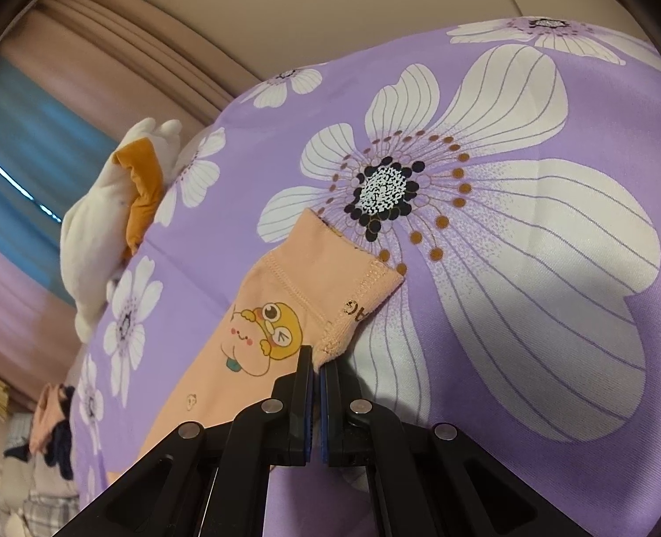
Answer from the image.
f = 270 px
Along the viewing direction, how far away is pixel [355, 60] (centimetres)?
=> about 31.9 cm
What's the range from the camera to pixel [203, 351] (centimetres)?
=> about 16.1 cm
distance from camera to pixel [246, 321] (centimetres)?
=> about 14.6 cm
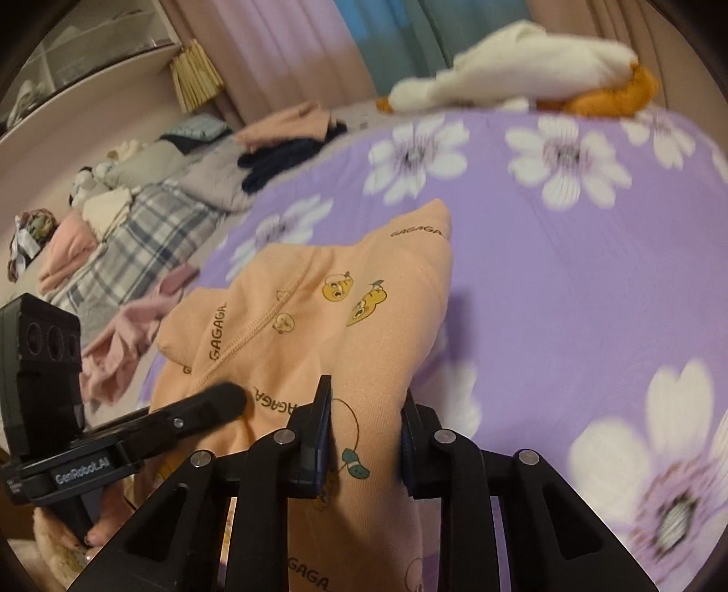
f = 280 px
Along the viewing direction, how far away is pixel [207, 421] (centimetres)?
=> about 11.1 cm
What's the range from the camera to pixel [244, 114] (centimetres)?
=> about 122.3 cm
distance from camera to pixel [361, 479] (centimetres)?
=> about 7.5 cm
